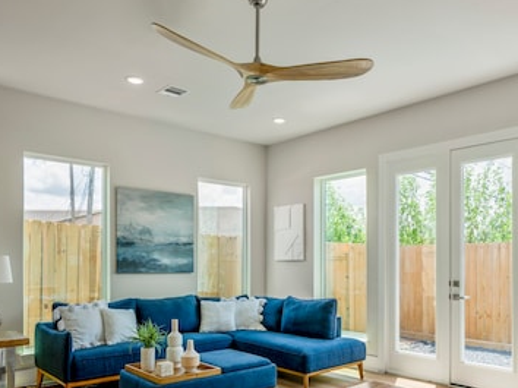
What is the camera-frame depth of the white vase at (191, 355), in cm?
360.0
